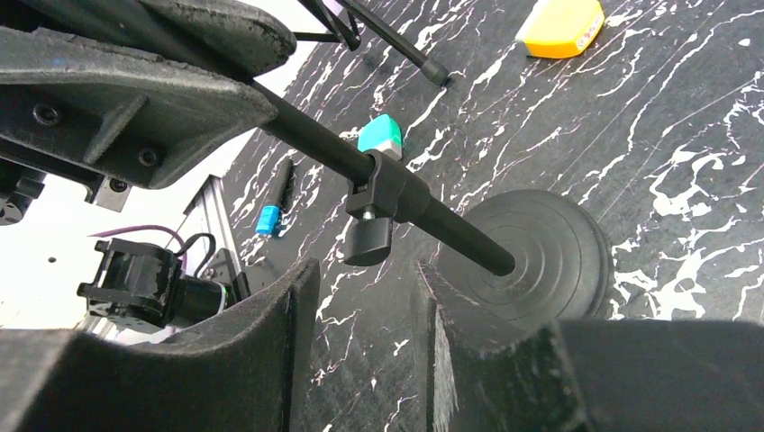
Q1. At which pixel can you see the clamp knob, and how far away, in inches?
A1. 368,241, 5.7 inches

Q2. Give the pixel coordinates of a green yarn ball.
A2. I can't tell, because I don't see any green yarn ball.

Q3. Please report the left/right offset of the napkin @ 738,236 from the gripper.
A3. I can't tell, because I don't see any napkin.

